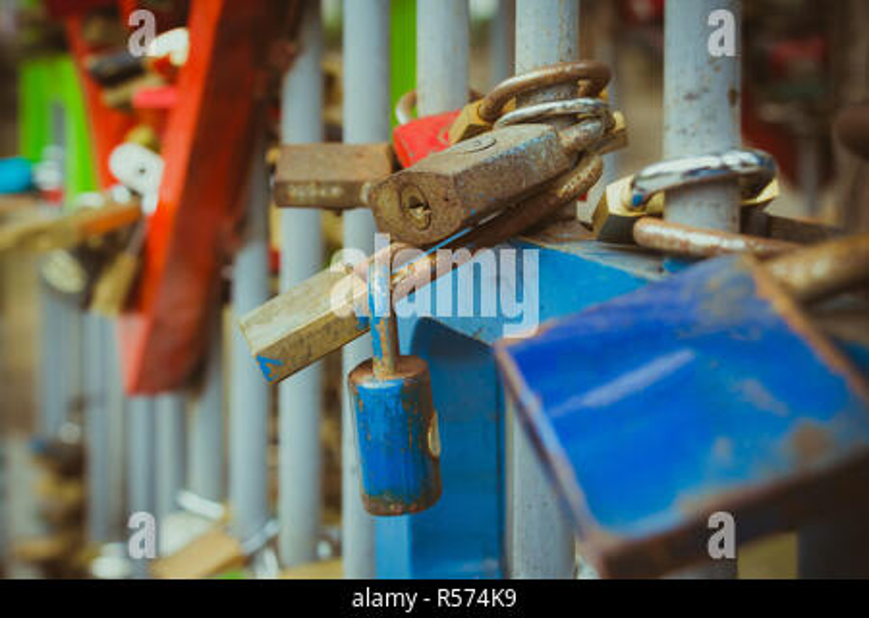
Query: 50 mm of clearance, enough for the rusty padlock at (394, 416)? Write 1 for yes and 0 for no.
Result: 1
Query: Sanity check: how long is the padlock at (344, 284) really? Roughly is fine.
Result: 108 mm
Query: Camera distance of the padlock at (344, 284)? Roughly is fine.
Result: 299 mm
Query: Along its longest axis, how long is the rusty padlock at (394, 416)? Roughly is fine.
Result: 67 mm
